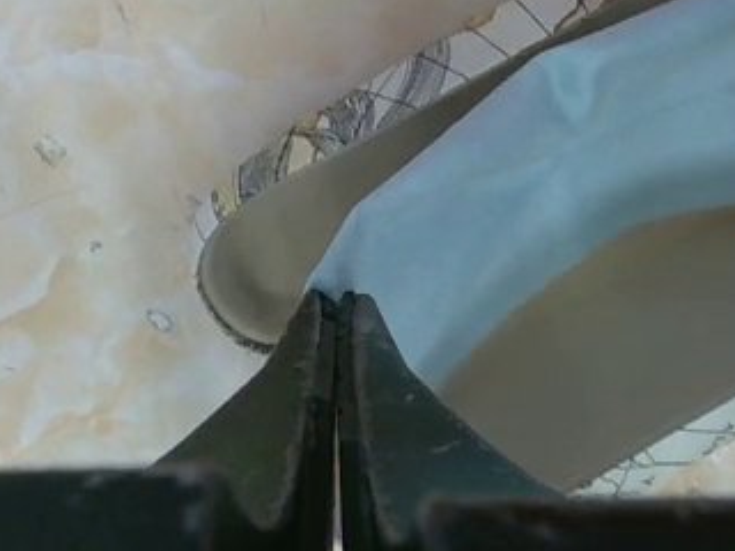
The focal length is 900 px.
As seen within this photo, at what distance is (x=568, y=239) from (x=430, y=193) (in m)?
0.030

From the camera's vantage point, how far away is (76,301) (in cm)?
20.8

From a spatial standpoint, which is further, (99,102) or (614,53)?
(99,102)

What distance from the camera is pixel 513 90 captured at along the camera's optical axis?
153 millimetres

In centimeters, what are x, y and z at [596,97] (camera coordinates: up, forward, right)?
(3.1, 15.5, 4.0)

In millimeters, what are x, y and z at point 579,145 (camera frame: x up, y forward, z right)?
(23, 158, 37)

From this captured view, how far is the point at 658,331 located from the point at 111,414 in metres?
0.122

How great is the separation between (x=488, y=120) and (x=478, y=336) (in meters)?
0.041

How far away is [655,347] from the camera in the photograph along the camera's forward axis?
167 mm

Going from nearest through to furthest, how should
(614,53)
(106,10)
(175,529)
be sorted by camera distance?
(175,529) → (614,53) → (106,10)

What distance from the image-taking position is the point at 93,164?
20.6cm

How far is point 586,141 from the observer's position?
15.8cm

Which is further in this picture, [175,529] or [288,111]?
[288,111]

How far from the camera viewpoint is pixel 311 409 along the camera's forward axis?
9.7 centimetres

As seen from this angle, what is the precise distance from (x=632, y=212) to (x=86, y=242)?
12.1 cm

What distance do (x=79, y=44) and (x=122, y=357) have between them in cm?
7.4

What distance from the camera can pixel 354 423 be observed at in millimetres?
94

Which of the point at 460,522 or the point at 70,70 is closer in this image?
the point at 460,522

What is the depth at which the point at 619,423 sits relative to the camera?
0.165 metres

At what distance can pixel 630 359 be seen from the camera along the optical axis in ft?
0.549

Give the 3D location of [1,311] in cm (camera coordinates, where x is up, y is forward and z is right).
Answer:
(-0.8, 20.7, -8.5)

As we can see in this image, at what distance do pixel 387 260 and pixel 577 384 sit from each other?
4.4 centimetres

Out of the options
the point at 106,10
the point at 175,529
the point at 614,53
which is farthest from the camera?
the point at 106,10
